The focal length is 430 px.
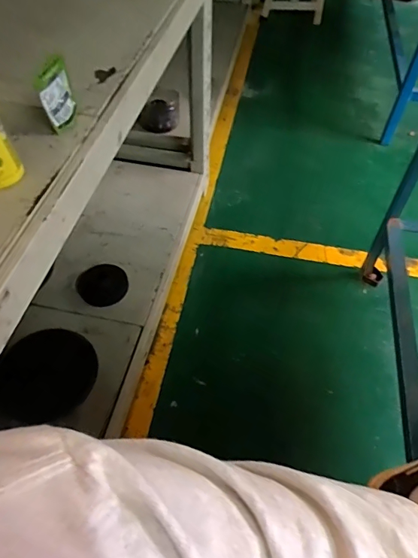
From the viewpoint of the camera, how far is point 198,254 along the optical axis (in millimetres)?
1418

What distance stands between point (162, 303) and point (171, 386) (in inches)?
9.11

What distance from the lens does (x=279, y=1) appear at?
8.151 feet

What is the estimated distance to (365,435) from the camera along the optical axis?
1.10 m

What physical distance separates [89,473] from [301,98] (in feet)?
6.57

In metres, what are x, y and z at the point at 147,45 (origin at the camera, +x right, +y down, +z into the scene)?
(-0.115, -0.440, 0.806)

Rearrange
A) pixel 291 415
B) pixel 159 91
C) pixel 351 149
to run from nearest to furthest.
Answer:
1. pixel 291 415
2. pixel 159 91
3. pixel 351 149

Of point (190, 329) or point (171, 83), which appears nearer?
point (190, 329)

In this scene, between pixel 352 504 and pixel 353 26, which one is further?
pixel 353 26

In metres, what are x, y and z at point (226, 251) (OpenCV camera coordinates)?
(0.059, -0.092, 1.437)

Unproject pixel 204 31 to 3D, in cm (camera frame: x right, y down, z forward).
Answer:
(-1.1, -68.4, 118.2)

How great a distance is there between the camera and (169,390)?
1.15 meters

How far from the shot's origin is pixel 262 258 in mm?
1435

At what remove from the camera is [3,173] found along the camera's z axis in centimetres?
53.1

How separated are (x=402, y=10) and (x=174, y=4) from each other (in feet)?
5.41

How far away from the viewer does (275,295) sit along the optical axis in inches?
52.53

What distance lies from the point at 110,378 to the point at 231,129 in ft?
4.07

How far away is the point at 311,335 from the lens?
1280 mm

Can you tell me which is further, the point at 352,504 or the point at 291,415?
the point at 291,415

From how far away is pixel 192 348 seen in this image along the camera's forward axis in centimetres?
122.4

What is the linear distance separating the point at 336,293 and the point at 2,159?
107.7 centimetres

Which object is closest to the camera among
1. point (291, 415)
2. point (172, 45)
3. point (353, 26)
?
point (172, 45)

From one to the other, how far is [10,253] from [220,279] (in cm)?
92.2
